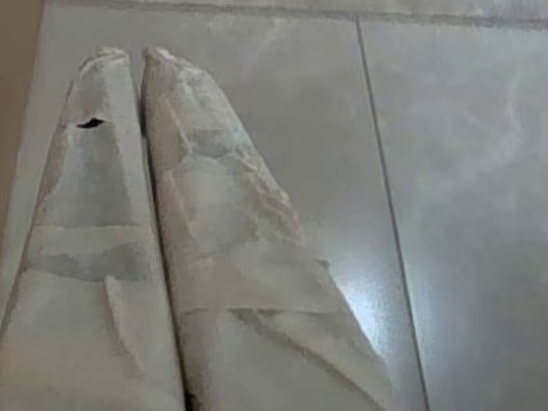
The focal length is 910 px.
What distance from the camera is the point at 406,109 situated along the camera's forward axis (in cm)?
111.3

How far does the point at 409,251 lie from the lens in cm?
98.2

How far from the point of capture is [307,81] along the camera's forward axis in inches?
43.97

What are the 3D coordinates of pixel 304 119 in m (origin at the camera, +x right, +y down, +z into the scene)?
(0.031, -0.100, 1.079)

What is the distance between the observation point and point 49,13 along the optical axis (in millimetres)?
1132

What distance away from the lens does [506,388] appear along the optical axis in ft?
2.958

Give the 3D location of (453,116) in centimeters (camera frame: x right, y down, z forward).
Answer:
(19.8, -10.5, 111.8)

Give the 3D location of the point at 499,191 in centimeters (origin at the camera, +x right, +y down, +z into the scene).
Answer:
(23.0, -1.8, 105.2)

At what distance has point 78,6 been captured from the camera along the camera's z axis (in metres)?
1.149

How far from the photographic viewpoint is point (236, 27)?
1.163 meters

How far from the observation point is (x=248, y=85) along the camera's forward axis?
1.099 metres

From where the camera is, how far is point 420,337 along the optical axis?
3.017 ft
